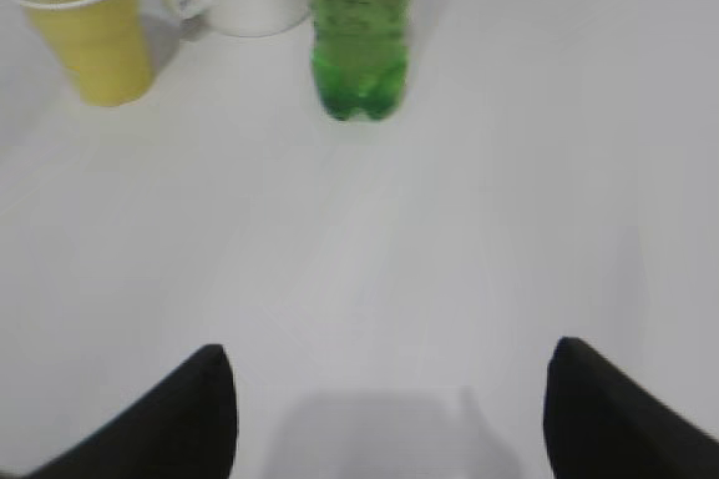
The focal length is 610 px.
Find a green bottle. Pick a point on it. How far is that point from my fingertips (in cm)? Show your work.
Where the fingertips would meet: at (395, 391), depth ≈ 12.1 cm
Green bottle: at (361, 20), depth ≈ 28.1 cm
Ahead = object depth - fingertip depth = 28.1 - 12.1 = 16.0 cm
Right of the fingertips ≈ -1.7 cm
Down from the fingertips ≈ -13.6 cm
Straight-line distance = √(ahead² + right² + down²) = √(16.0² + (-1.7)² + (-13.6)²) = 21.1 cm
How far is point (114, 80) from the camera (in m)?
0.324
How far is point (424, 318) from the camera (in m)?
0.268
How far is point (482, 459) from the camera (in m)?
0.236
